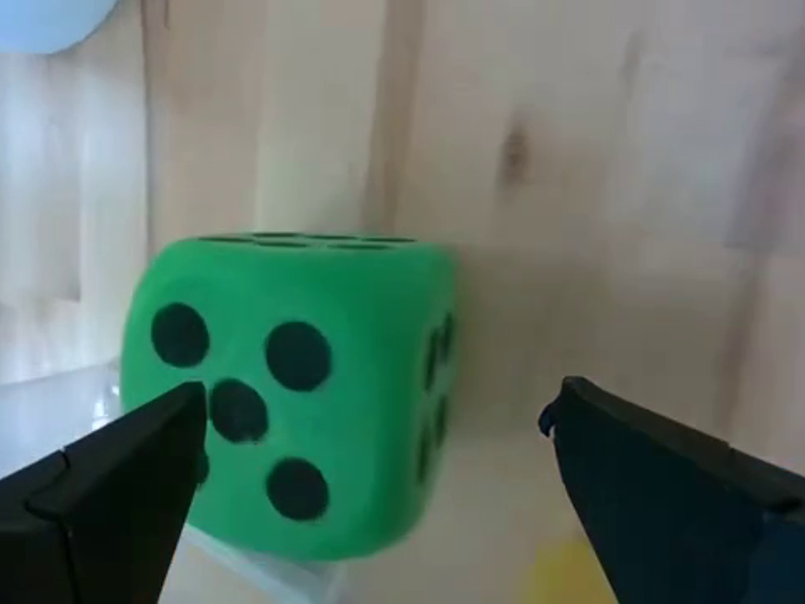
how far ahead along the gripper direction is the green foam die at (285,411)
0.5 inches
Is the gripper currently to the right of the green foam die at (285,411), so that it must move left? Reply YES or NO.
YES
In the camera on the hand, the green foam die at (285,411) is how much up or down from the gripper center line?
0.4 inches down
